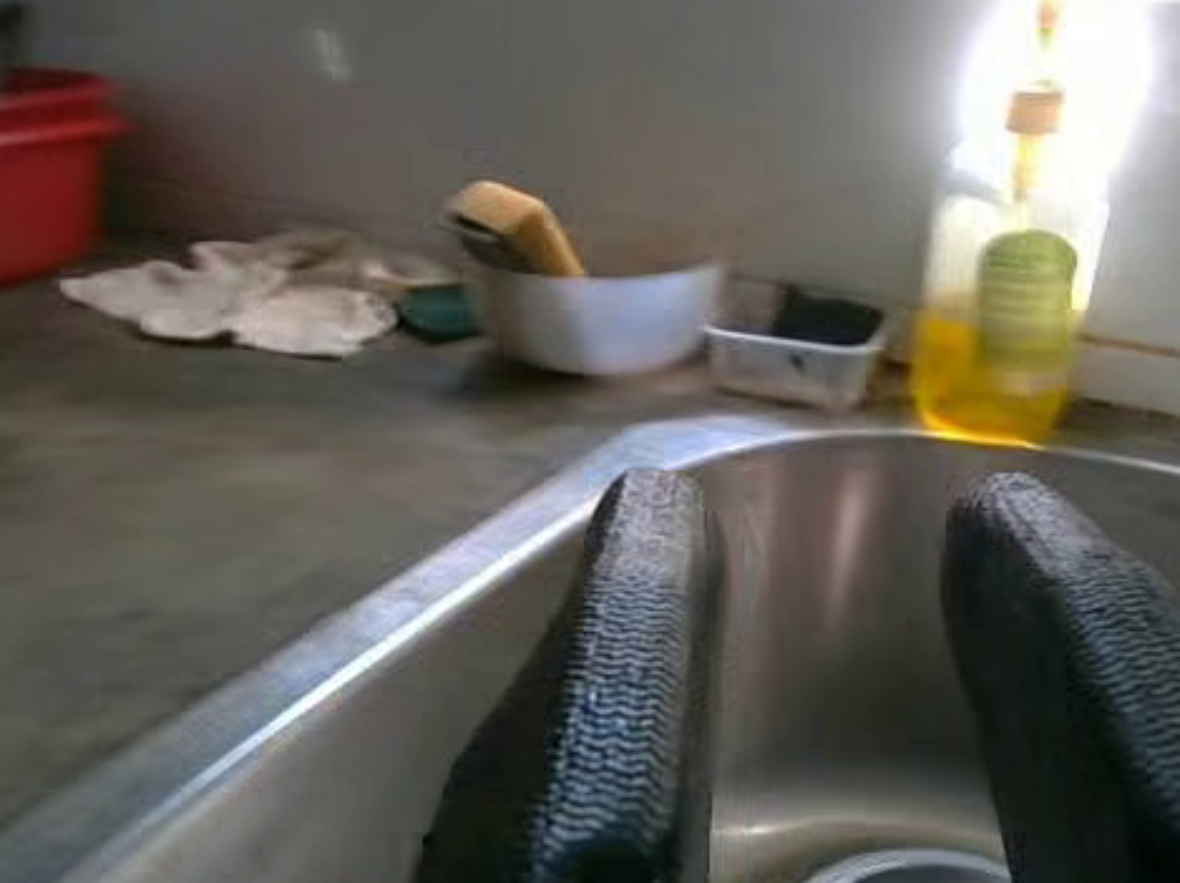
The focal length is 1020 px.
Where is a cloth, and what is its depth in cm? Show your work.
Location: (305, 290)
Edges: (64, 293), (401, 293)
Size in pixels = 401 - 64 = 337 px
Actual size ≈ 20.2 cm
Distance = focal length * actual size / size in pixels = 1020 * 20.2 / 337 = 61.1 cm
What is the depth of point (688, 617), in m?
0.073
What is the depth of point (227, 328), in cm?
53.9
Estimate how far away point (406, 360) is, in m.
0.519
